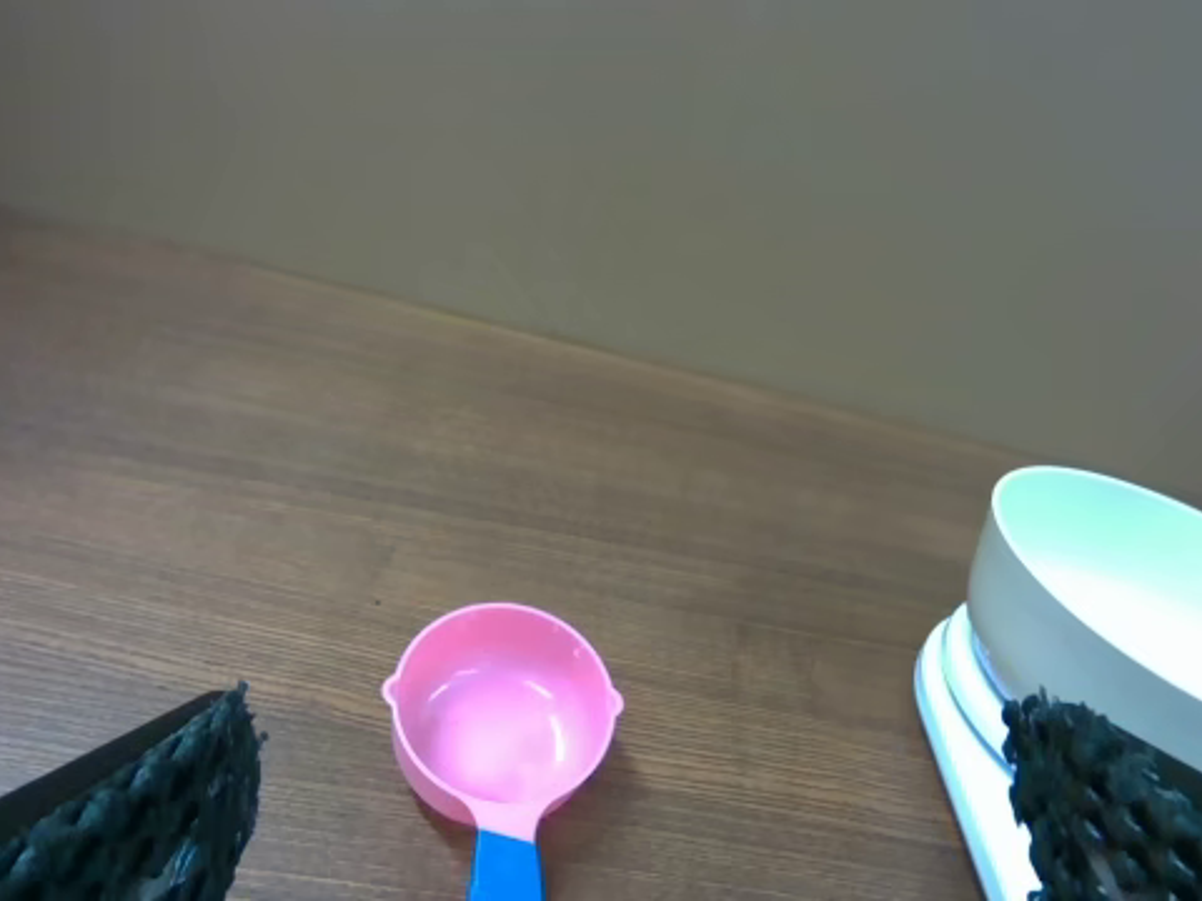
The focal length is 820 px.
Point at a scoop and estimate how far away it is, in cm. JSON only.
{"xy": [504, 699], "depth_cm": 30.0}
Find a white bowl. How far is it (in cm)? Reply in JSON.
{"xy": [1143, 614], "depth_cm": 38.0}
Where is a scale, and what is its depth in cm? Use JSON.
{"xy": [955, 684], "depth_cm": 34.1}
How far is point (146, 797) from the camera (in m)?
0.076
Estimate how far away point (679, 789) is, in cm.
29.9
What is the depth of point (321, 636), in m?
0.317
